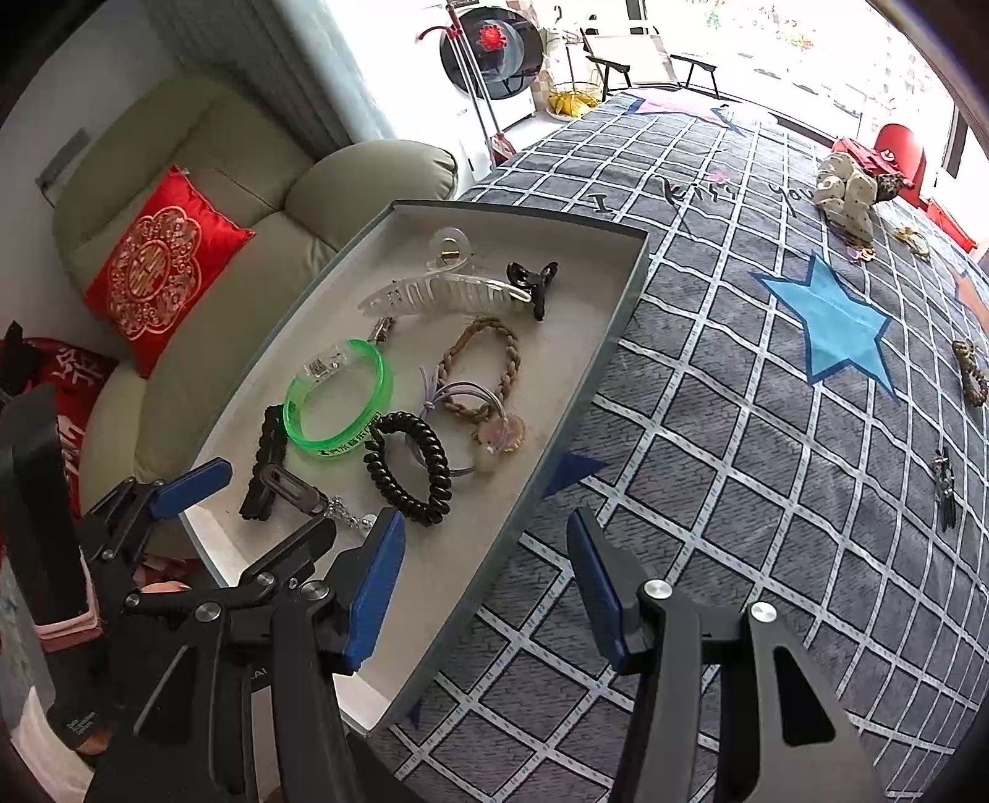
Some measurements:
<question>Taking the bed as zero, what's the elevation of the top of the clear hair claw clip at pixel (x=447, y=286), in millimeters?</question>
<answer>30 mm</answer>
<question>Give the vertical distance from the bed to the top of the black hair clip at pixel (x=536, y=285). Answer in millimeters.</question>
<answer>25 mm</answer>
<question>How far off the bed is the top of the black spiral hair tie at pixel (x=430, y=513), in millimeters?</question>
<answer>16 mm</answer>
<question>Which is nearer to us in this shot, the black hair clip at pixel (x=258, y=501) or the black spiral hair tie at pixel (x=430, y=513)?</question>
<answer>The black spiral hair tie</answer>
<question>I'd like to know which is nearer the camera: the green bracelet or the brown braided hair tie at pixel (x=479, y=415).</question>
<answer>The brown braided hair tie</answer>
